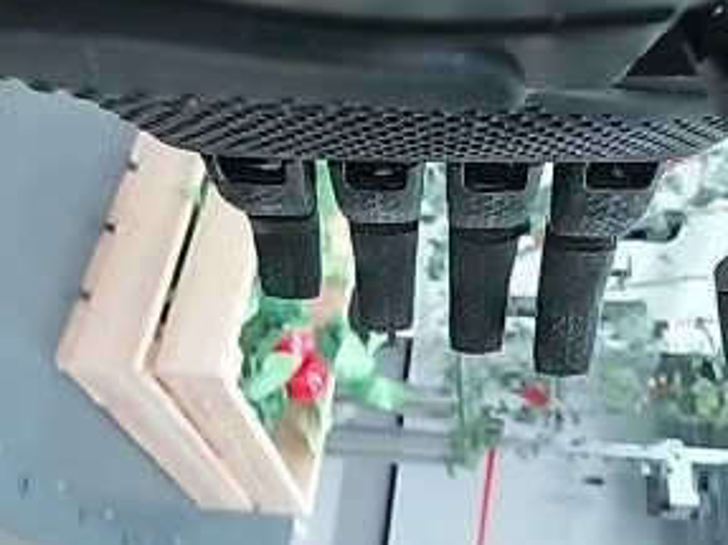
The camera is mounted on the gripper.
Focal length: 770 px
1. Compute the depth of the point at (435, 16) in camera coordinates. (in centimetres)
6.0 cm
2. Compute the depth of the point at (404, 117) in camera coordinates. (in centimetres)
8.4 cm
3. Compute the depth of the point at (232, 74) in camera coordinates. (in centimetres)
6.5 cm
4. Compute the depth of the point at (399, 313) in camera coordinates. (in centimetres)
16.8 cm
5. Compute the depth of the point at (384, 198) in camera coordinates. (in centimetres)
13.9 cm
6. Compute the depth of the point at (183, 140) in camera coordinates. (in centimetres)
9.6 cm
